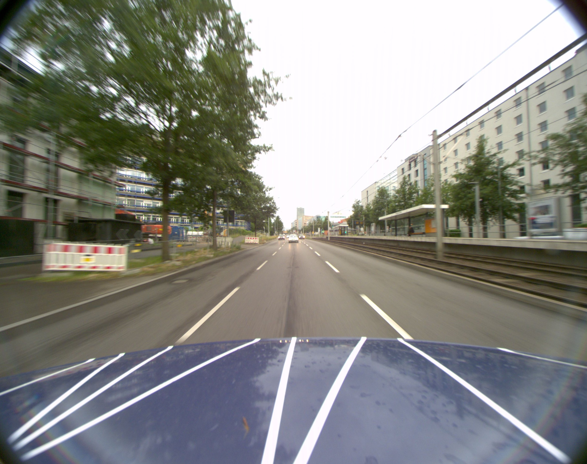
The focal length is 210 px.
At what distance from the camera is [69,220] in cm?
1518

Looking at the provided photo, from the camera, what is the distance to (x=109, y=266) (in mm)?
9033

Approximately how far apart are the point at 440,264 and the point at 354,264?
423cm

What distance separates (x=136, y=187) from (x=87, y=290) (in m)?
61.6

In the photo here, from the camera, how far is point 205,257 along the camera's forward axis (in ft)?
43.1

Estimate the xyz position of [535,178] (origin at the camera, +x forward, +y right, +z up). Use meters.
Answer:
(29.18, 34.15, 7.93)

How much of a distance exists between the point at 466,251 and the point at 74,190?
29.4 m

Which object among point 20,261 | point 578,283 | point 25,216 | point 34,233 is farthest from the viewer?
point 25,216

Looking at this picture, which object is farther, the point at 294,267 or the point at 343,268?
the point at 294,267

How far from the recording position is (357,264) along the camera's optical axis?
33.8 ft

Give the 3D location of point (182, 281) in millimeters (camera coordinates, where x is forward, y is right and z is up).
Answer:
(7619, -4133, -1752)

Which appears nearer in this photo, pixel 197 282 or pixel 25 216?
pixel 197 282

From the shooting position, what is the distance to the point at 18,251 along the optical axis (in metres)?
10.3

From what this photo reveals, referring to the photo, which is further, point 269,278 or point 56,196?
point 56,196

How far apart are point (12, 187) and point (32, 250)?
178 inches

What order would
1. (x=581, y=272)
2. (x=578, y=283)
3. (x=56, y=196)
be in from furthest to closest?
(x=56, y=196) > (x=581, y=272) > (x=578, y=283)

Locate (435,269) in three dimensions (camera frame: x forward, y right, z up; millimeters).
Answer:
(9516, 6495, -1613)

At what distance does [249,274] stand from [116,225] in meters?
14.7

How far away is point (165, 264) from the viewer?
981 cm

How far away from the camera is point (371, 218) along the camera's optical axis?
72600 mm

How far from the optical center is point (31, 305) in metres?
4.93

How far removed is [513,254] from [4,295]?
20755 mm

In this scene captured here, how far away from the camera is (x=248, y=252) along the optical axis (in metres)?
18.8
